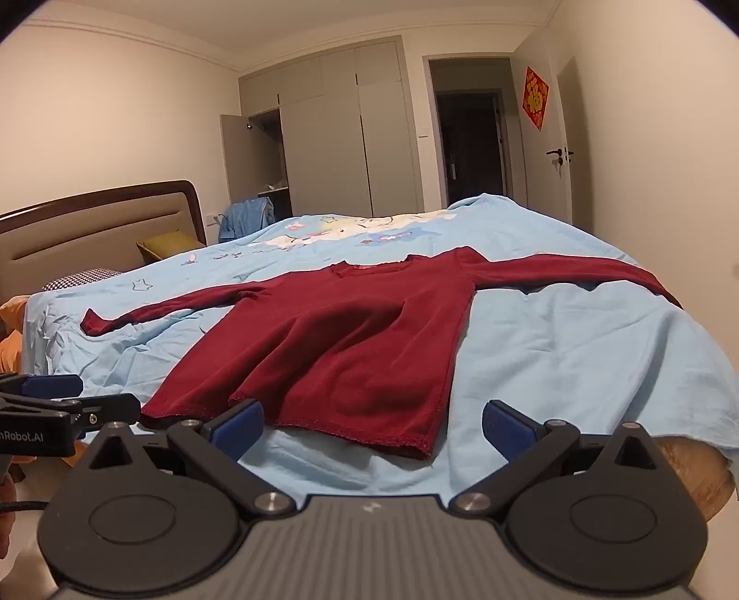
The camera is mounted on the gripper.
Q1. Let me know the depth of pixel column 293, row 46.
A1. 2.70 meters.

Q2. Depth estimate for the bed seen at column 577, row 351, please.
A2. 0.32 meters.

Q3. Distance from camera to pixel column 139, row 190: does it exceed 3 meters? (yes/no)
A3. No.

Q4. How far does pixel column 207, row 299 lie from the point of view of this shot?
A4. 0.60 meters.

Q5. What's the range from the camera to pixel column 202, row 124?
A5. 2.56 meters.

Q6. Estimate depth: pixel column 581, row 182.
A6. 2.37 meters.

